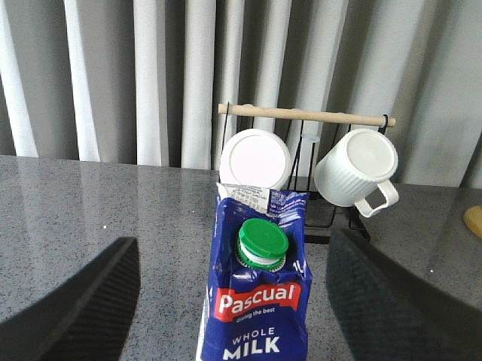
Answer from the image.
[request] I'd like to know the width of the cup @ (358, 165). (in cm) A rough figure will do.
[reply] 10
